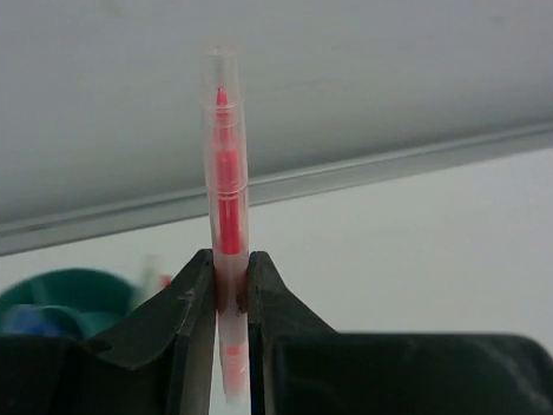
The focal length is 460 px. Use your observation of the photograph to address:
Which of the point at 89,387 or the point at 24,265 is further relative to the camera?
the point at 24,265

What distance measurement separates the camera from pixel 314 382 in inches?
1.30

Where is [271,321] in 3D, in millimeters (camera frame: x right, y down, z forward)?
(-1, 22, 89)

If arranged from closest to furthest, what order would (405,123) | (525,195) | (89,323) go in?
(89,323) → (525,195) → (405,123)

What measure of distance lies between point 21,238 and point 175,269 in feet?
0.59

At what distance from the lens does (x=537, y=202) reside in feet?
1.70

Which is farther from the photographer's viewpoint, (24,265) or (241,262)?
(24,265)

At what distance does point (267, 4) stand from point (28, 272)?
0.34 m

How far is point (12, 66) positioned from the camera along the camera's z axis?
38.5 centimetres

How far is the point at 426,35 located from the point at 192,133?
0.27 m

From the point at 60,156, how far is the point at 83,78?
0.10 m

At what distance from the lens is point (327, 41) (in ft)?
1.51

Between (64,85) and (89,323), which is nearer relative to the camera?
(89,323)

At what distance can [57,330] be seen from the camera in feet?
0.89

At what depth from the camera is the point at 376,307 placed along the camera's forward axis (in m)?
0.43

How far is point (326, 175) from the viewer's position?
1.825ft

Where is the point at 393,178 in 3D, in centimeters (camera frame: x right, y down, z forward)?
(13.3, -3.3, 53.5)

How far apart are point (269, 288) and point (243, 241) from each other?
0.067 ft

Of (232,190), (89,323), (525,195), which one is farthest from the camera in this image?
(525,195)

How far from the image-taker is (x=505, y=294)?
1.453 feet

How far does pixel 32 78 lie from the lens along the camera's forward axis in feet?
1.31

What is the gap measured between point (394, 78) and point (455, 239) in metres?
0.19

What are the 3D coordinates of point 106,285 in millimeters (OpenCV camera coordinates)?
(-127, 59, 338)
